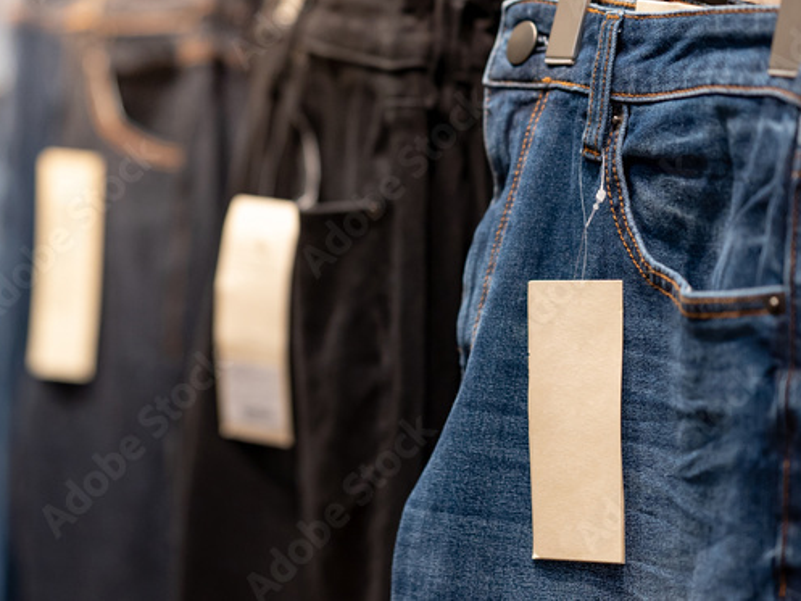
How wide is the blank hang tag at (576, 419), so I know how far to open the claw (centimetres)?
5.1 cm.
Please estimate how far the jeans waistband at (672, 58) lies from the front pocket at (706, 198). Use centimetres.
7.7 cm.
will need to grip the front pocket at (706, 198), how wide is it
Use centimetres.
9.7 cm.
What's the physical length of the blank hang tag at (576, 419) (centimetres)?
15.4 cm.
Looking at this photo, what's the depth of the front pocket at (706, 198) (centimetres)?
108.3 cm.
